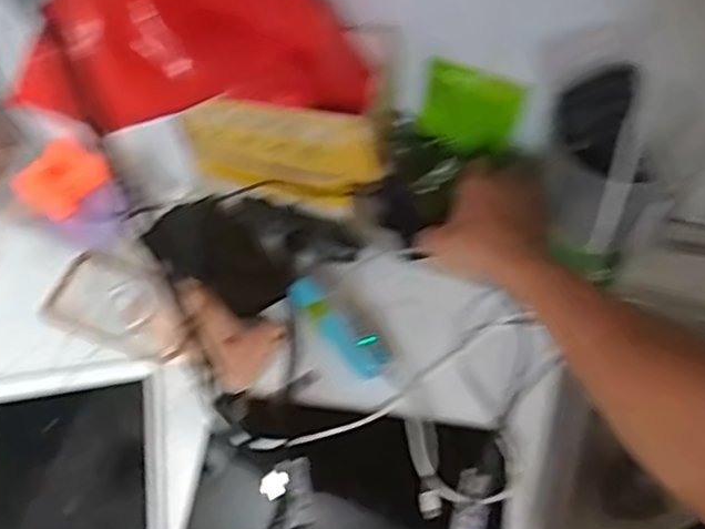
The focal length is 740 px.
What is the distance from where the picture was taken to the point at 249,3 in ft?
1.862

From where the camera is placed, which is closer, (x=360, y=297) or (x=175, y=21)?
(x=175, y=21)

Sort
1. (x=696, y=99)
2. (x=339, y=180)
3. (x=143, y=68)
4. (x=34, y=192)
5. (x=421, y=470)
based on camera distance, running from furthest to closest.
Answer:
(x=34, y=192)
(x=339, y=180)
(x=421, y=470)
(x=696, y=99)
(x=143, y=68)

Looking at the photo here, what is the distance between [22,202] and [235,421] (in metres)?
0.337

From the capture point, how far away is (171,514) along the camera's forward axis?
0.652 metres

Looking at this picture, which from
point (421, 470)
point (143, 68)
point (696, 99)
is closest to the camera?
point (143, 68)

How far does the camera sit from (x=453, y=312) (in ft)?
2.475

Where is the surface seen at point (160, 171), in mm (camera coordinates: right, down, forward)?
(-204, -99, 794)

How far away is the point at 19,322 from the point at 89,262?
0.097 m

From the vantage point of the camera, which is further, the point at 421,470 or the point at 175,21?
the point at 421,470

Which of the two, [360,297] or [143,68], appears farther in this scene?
[360,297]

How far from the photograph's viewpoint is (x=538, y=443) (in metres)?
0.661

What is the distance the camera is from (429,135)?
2.427 feet

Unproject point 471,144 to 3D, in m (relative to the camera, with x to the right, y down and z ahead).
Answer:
(0.114, -0.115, 0.715)

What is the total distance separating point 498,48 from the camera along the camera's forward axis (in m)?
0.672

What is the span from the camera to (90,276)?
772mm

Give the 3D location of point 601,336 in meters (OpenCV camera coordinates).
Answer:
(0.168, 0.049, 0.499)

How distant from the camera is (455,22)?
68.5 centimetres

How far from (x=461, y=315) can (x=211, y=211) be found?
11.11 inches

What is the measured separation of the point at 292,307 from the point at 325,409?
10.8 centimetres

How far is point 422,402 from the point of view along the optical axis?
2.261ft

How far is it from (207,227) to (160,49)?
291mm

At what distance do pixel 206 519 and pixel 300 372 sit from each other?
0.160 metres
